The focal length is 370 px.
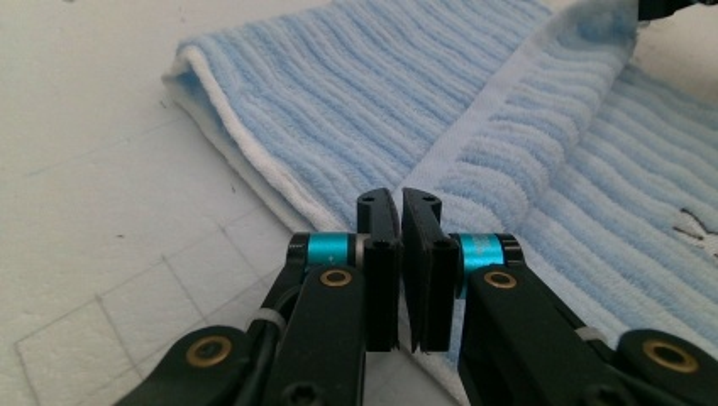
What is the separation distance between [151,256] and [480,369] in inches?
4.01

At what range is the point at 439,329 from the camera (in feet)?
0.255

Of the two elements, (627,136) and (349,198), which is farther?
(627,136)

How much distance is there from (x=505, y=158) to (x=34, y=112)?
0.629 feet

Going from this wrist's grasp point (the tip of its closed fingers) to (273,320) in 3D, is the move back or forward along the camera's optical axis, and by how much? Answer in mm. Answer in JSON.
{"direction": "back", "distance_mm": 51}

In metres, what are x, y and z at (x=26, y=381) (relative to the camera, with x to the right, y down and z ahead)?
(-0.083, 0.045, 0.091)

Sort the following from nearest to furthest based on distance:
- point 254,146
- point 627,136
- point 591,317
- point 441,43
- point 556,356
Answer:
1. point 556,356
2. point 591,317
3. point 254,146
4. point 627,136
5. point 441,43

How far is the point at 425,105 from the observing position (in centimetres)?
18.8

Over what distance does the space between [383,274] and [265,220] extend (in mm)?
67

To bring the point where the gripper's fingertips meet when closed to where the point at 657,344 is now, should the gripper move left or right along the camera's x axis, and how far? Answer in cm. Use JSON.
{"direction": "right", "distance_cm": 3.3}

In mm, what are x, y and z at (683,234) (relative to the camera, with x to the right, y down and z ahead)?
(144, 14, 162)

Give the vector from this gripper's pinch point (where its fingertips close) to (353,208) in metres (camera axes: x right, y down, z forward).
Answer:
(-0.012, -0.005, 0.025)

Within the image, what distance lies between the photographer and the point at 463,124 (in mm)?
178

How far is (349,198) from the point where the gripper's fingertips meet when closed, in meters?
0.033

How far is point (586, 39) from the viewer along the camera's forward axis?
220mm

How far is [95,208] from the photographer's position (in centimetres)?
12.3

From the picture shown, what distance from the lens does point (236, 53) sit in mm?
178

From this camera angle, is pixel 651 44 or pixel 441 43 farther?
pixel 651 44

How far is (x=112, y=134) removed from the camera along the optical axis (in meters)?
0.144

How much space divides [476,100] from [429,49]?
53mm

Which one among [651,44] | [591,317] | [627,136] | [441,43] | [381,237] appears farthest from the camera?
[651,44]

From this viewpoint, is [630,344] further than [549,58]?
No

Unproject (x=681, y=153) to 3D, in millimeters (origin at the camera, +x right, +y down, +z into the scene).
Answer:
(178, -28, 202)

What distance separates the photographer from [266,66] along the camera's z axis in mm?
182

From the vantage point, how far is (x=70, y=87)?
0.156 m

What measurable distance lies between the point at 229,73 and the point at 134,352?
12.4 centimetres

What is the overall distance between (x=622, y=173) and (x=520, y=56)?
8.7cm
